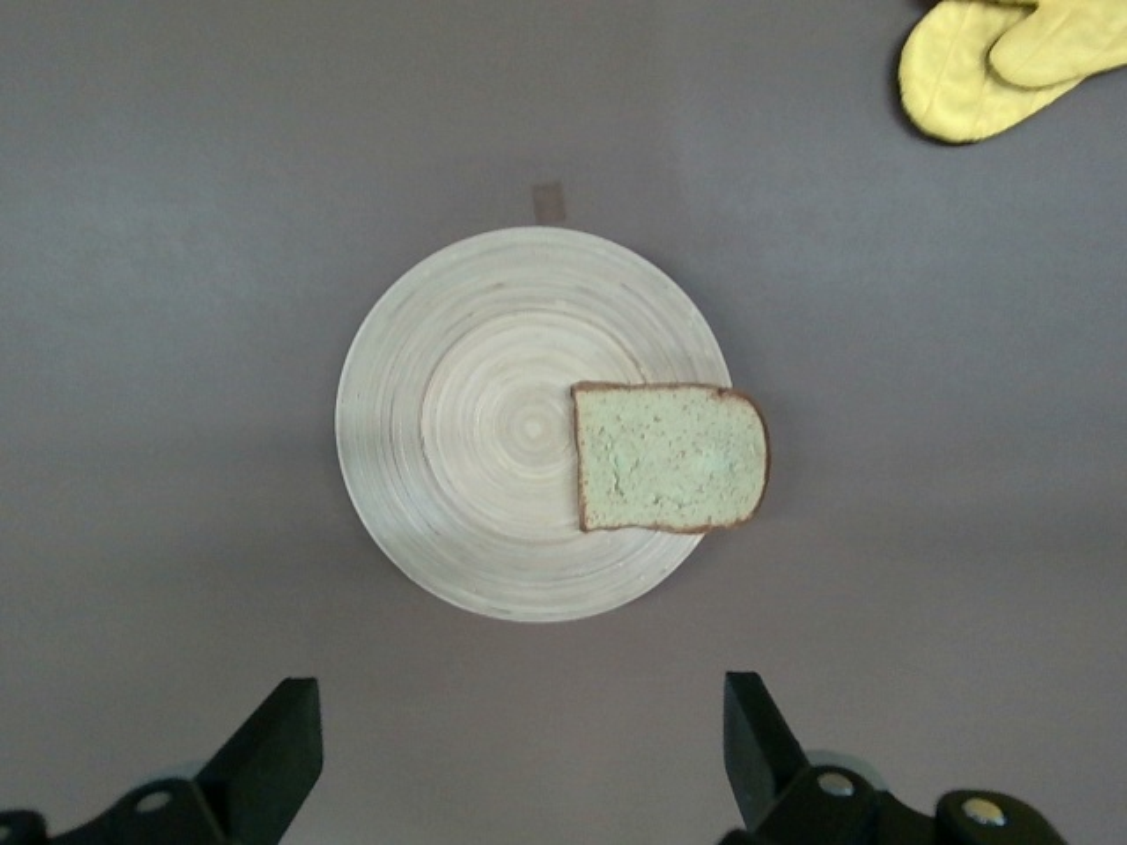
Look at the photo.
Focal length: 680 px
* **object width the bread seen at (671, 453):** 0.14 metres
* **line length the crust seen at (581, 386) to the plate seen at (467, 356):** 0.09 metres
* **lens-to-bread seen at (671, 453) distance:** 0.50 metres
